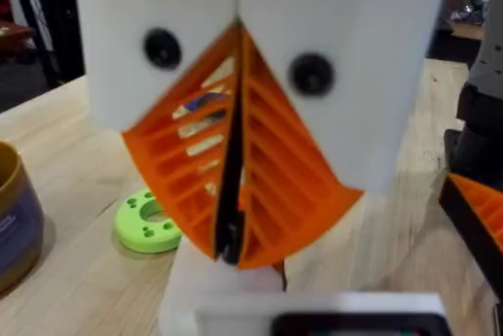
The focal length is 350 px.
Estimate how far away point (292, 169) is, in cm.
11.8
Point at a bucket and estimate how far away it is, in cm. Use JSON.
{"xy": [7, 219], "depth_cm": 28.8}
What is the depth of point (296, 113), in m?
0.104
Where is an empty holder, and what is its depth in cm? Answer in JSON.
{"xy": [209, 284], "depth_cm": 13.8}
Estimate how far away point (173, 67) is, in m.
0.106
